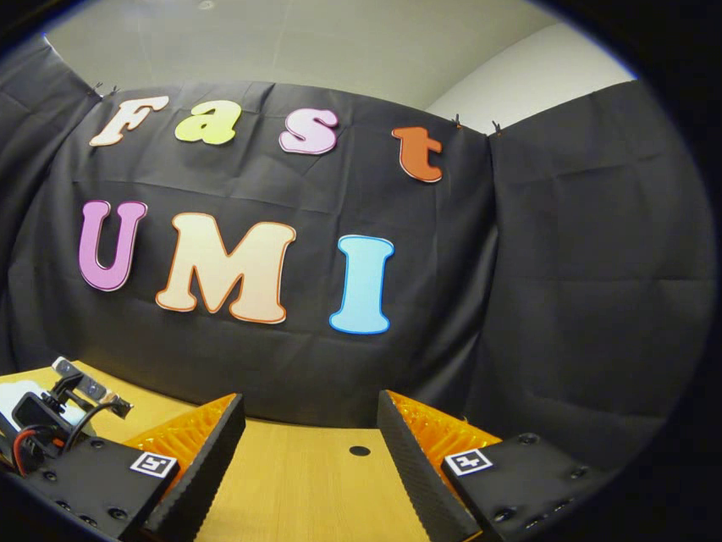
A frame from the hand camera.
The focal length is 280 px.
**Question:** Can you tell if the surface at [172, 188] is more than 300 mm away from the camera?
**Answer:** yes

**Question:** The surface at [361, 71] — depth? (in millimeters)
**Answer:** 1703 mm

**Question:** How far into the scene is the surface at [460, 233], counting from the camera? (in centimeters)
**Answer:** 85.3 cm

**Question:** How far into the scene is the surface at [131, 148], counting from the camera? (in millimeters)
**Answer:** 588 mm

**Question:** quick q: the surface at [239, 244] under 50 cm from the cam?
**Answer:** no

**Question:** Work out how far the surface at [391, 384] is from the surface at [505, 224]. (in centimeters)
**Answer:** 70.9 cm

